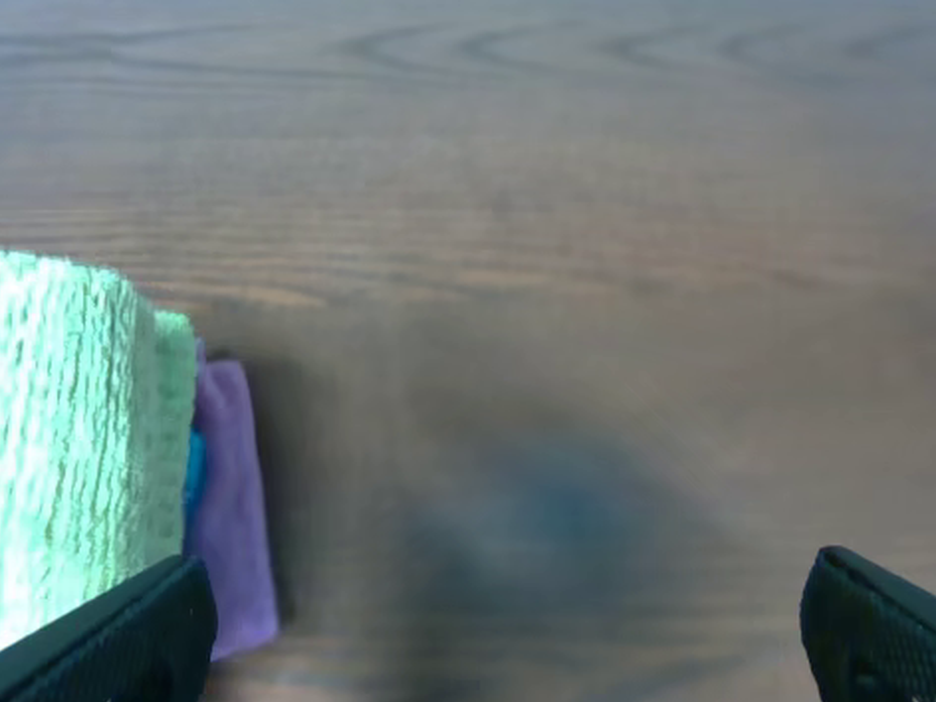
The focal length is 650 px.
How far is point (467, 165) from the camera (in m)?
0.403
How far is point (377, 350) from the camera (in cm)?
31.5
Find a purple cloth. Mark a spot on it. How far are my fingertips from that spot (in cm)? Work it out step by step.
Where the fingertips would meet: at (490, 582), depth ≈ 9.5 cm
Purple cloth: at (229, 522), depth ≈ 23.2 cm
Ahead = object depth - fingertip depth = 23.2 - 9.5 = 13.7 cm
Right of the fingertips ≈ -9.6 cm
Down from the fingertips ≈ 2.7 cm
Total distance = √(ahead² + right² + down²) = √(13.7² + (-9.6)² + 2.7²) = 16.9 cm
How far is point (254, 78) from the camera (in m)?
0.450
